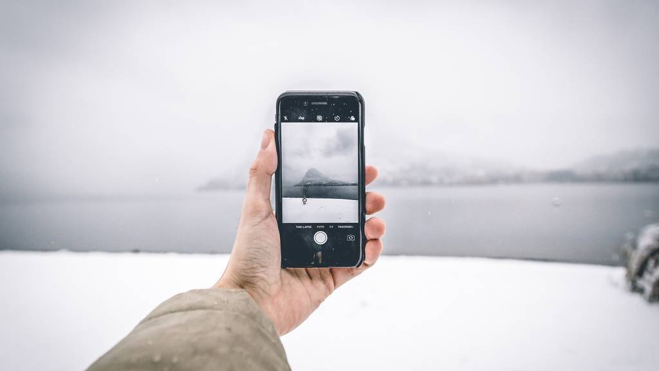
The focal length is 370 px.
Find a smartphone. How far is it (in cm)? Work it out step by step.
Position in the image: (321, 178)
Edge pixels: (320, 91), (321, 266)
Size in pixels = sqrt((321 - 320)^2 + (266 - 91)^2) = 175 px
Real size: about 14.0 cm
Depth = focal length * real size / size in pixels = 370 * 14.0 / 175 = 29.6 cm
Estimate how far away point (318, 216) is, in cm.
29.0
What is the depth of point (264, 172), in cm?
28.1
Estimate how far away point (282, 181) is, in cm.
29.0
